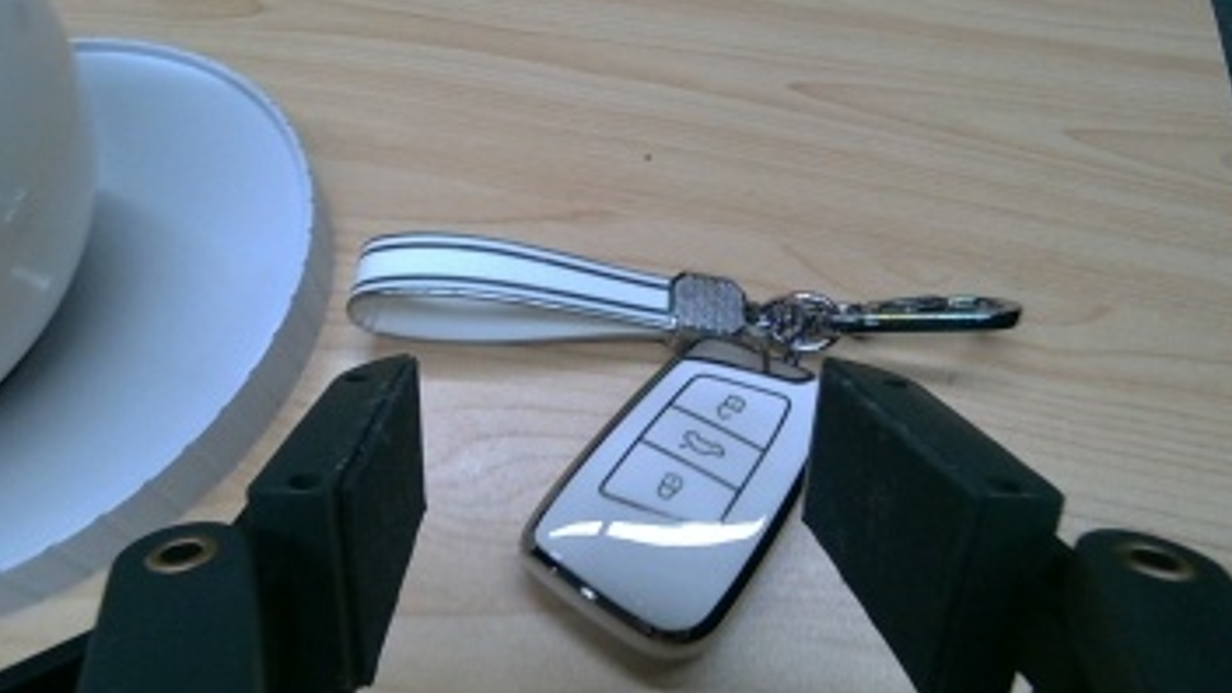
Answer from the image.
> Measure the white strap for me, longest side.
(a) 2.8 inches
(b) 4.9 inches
(a)
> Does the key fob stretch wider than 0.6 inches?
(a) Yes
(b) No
(a)
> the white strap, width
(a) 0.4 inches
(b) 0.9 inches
(b)
